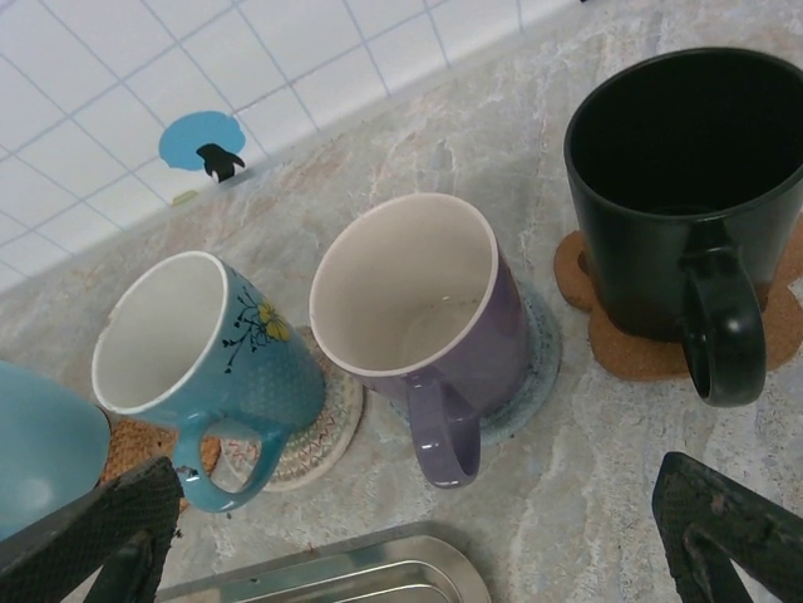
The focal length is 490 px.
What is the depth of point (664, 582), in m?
0.193
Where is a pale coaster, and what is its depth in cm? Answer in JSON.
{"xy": [542, 353], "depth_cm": 25.4}
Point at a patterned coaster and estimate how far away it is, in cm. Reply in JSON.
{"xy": [329, 434], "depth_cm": 28.2}
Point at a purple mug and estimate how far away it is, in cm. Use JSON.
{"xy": [420, 315], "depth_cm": 28.2}
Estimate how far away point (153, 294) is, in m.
0.252
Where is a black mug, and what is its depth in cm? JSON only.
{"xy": [684, 176], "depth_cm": 23.1}
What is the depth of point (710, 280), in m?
0.158
